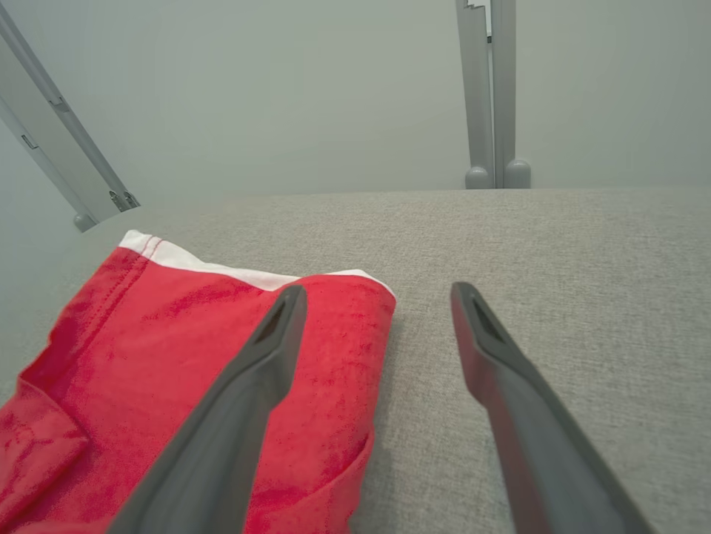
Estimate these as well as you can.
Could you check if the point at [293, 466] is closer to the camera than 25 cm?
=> yes
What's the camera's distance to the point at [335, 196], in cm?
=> approximately 39.4 cm
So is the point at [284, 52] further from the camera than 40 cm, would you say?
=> yes
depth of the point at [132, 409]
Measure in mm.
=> approximately 148 mm
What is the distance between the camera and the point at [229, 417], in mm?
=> approximately 68 mm
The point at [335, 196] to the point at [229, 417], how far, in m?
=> approximately 0.343 m
